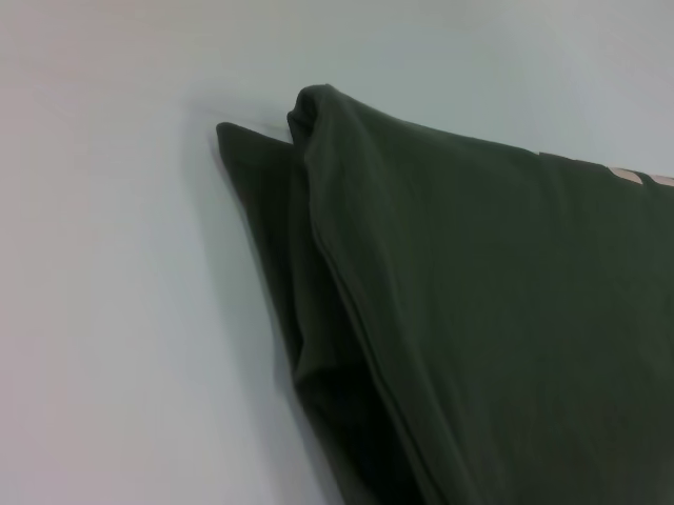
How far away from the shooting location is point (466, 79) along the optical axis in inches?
16.90

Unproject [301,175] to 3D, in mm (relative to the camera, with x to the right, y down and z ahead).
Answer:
(-12, -35, 281)

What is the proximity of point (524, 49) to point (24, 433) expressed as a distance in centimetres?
46.2

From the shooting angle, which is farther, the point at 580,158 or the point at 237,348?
the point at 580,158

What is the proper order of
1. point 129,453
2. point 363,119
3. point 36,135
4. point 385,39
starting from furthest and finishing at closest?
point 385,39
point 363,119
point 36,135
point 129,453

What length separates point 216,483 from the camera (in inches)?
7.53

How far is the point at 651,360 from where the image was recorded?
32.3cm

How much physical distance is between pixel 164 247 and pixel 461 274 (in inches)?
5.20

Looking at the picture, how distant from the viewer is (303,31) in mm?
373

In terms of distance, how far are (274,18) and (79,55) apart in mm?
126

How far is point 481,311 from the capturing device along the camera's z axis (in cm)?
28.3

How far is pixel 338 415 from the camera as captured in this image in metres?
0.223

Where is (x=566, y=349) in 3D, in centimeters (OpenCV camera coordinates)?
(10.8, 4.3, 29.6)

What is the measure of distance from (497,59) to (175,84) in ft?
0.890

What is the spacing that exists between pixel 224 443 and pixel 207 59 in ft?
0.644

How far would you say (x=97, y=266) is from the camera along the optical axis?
0.718 feet

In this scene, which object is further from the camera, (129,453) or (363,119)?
(363,119)

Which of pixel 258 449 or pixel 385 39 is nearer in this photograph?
pixel 258 449

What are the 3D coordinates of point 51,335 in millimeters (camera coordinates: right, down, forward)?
(-85, 24, 197)

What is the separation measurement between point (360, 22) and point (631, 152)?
0.746ft

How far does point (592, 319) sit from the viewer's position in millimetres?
319

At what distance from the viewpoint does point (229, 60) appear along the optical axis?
0.324 meters

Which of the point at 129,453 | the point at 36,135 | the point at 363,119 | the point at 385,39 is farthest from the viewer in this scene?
the point at 385,39
